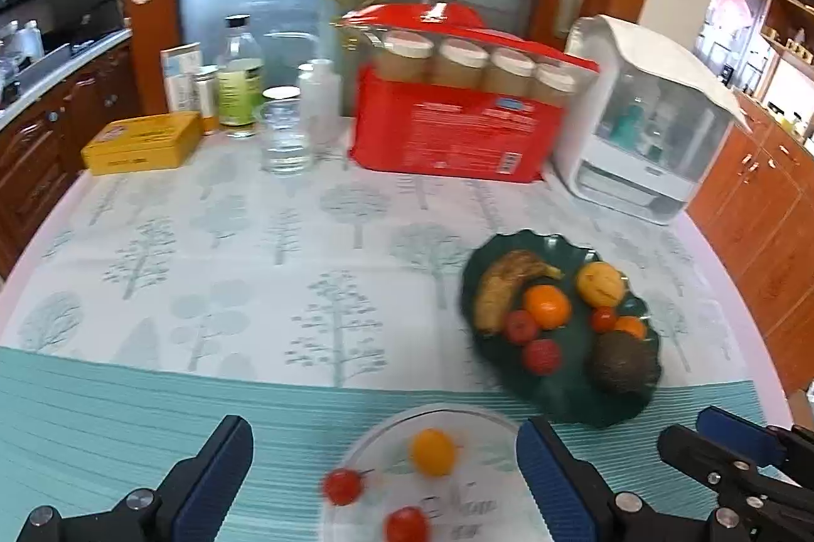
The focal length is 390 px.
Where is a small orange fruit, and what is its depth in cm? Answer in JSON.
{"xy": [432, 453], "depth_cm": 26.2}
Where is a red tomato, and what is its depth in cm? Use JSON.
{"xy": [407, 531], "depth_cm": 22.7}
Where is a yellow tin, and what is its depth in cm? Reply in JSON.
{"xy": [144, 147], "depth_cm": 44.2}
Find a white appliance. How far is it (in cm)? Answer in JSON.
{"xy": [645, 145], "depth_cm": 43.6}
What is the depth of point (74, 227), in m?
0.39
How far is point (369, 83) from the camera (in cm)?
38.7
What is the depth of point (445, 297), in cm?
38.1
